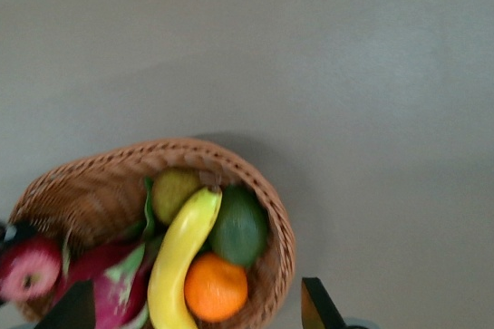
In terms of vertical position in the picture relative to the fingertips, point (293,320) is further down.
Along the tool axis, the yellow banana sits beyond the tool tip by 7 inches.
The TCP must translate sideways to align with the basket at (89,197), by 6 inches to the left.
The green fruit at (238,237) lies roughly 8 inches from the fingertips.
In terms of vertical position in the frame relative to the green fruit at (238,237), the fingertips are further down.
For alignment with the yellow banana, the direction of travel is left.
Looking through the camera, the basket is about 17 inches away.
